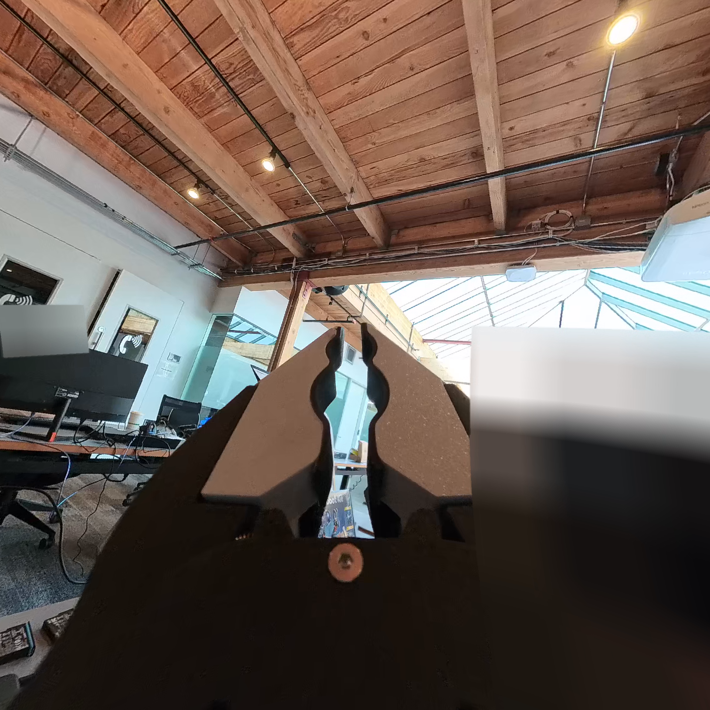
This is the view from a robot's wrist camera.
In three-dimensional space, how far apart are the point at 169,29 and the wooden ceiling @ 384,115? ~5.3 ft.
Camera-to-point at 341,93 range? ~7.3 ft.
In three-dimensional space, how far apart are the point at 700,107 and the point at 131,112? ~14.7 ft.
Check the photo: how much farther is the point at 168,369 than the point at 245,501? ~14.8 ft.
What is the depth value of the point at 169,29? ~6.9 ft.
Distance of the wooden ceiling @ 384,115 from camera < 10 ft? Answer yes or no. Yes.
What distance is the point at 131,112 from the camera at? ~9.4 ft.
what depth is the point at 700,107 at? ~6.0 ft.
